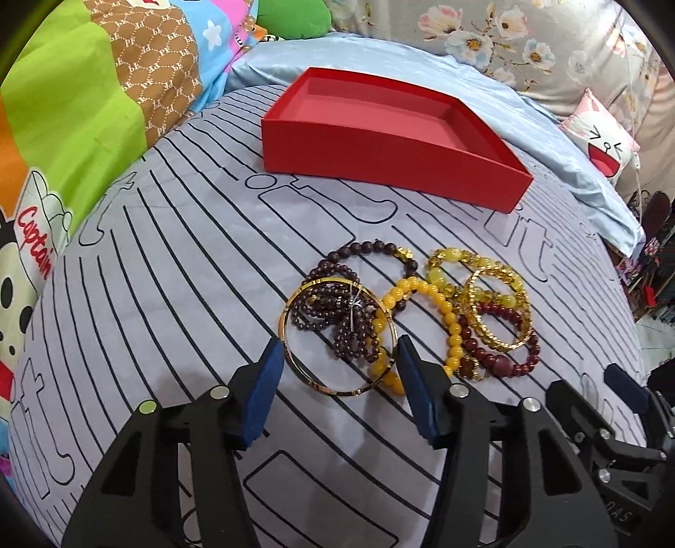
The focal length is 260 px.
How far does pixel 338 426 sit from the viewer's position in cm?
10.7

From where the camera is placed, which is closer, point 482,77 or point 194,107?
point 194,107

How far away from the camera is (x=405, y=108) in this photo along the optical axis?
0.340 m

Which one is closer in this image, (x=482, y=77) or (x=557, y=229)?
(x=557, y=229)

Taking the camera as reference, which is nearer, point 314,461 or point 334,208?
point 314,461

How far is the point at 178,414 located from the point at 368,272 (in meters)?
0.127

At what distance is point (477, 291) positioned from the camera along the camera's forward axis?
0.155m

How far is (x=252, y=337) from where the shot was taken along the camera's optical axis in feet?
0.416

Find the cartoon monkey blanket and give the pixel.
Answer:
(38, 236)

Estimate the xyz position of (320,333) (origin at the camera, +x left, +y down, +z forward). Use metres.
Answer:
(0.009, 0.031, 0.134)

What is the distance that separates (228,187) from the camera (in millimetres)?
185

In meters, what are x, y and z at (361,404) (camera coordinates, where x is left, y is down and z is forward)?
(-0.012, 0.063, 0.115)

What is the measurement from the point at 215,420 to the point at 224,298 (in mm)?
85

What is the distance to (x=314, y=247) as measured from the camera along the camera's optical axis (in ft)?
0.535

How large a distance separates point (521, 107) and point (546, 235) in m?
0.837

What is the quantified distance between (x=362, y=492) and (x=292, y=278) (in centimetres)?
12.2

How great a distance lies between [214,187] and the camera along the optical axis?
18.4cm

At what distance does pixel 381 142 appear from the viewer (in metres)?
0.172
